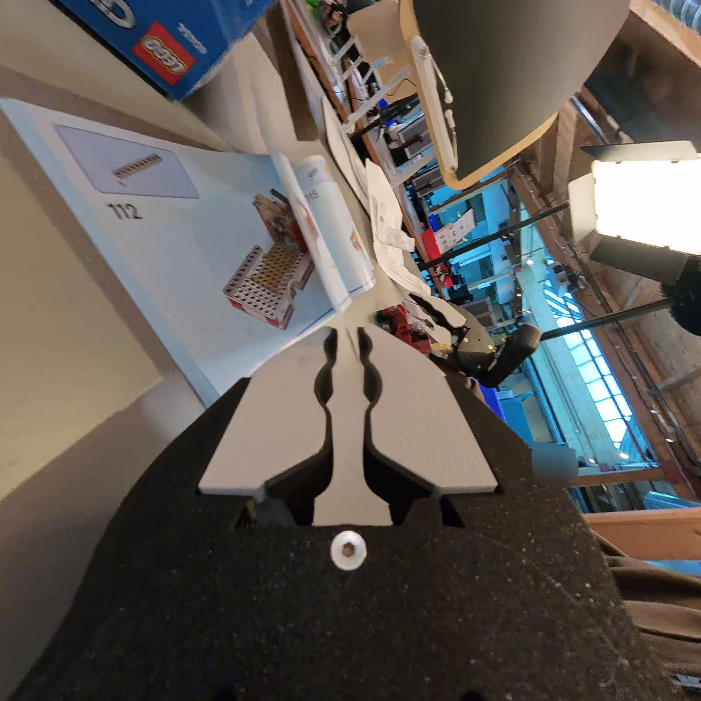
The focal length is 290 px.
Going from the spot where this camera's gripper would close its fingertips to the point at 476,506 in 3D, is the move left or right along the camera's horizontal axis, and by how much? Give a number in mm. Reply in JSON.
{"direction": "right", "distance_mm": 26}

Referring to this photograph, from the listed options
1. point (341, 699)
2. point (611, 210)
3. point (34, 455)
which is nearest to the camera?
point (341, 699)

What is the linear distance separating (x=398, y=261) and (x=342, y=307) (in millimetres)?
387

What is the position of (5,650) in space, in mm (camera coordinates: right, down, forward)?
(-76, 66, 65)

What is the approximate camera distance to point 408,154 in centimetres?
260.0

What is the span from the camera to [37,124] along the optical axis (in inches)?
3.98

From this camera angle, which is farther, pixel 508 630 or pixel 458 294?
pixel 458 294

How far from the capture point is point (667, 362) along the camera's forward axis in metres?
4.250

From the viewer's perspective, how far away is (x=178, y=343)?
123mm

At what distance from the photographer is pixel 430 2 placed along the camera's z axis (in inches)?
15.50

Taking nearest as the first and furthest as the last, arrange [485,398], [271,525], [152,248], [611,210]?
[271,525] → [152,248] → [485,398] → [611,210]

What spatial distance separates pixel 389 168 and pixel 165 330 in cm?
228.5

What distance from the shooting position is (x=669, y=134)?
229.9cm

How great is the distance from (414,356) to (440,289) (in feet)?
9.762

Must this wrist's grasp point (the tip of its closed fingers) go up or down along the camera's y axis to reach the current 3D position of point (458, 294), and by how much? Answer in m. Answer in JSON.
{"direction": "up", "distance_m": 0.742}

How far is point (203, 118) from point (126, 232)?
0.393ft

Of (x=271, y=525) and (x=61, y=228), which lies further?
(x=61, y=228)

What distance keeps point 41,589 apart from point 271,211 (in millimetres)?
206

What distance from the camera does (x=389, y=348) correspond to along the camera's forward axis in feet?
0.356

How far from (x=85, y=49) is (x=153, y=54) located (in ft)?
0.091

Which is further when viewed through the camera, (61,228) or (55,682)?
(61,228)

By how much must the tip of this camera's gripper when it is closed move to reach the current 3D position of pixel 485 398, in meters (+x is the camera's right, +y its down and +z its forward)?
(0.278, 0.107, 0.459)

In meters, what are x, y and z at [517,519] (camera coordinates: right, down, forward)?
(0.033, 0.033, 0.058)

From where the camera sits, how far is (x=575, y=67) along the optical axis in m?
0.520

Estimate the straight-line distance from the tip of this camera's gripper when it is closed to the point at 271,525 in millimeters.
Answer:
99

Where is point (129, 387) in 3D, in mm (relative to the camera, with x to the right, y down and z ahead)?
(-77, 13, 102)

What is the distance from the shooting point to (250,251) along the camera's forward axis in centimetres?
18.0
